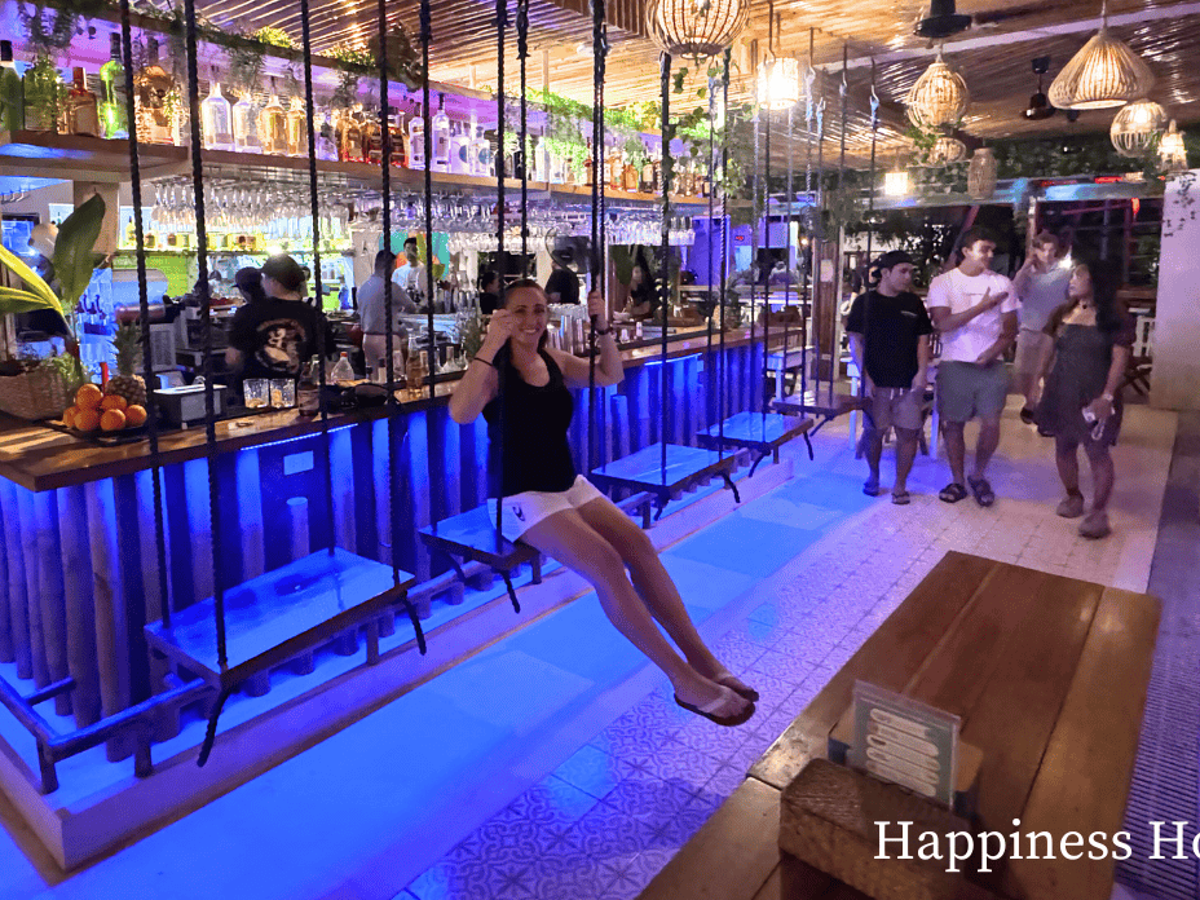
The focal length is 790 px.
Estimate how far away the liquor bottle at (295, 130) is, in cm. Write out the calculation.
Edges: (296, 97), (297, 156)
Physical size: about 25.5 cm
Size in the image = sqrt((297 - 296)^2 + (156 - 97)^2) = 59 px
Depth = focal length * physical size / size in the image = 790 * 25.5 / 59 = 341.4 cm
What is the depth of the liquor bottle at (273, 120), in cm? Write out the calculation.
Edges: (272, 93), (275, 154)
Physical size: about 26.3 cm
Size in the image = sqrt((275 - 272)^2 + (154 - 93)^2) = 61 px
Depth = focal length * physical size / size in the image = 790 * 26.3 / 61 = 340.6 cm
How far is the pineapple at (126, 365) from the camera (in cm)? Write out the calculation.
Edges: (122, 324), (129, 403)
Physical size: about 30.7 cm
Size in the image = sqrt((129 - 122)^2 + (403 - 324)^2) = 79 px
Depth = focal length * physical size / size in the image = 790 * 30.7 / 79 = 307.0 cm
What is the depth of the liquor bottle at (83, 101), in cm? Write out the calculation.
Edges: (75, 67), (85, 135)
Physical size: about 24.5 cm
Size in the image = sqrt((85 - 75)^2 + (135 - 67)^2) = 69 px
Depth = focal length * physical size / size in the image = 790 * 24.5 / 69 = 280.5 cm
